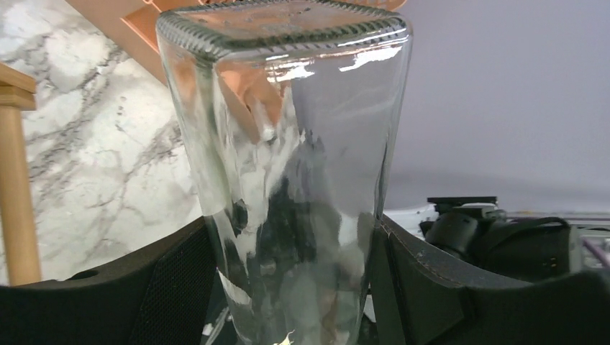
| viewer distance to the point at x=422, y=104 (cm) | 66.9 |
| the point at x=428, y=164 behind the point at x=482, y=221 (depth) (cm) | 43.4 |
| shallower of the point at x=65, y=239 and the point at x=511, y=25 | point at x=65, y=239 |
